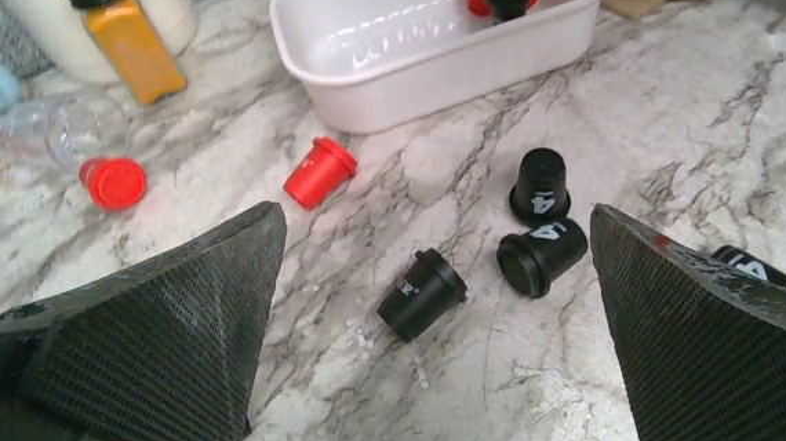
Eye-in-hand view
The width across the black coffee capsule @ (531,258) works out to one inch.
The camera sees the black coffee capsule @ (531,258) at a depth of eleven inches.
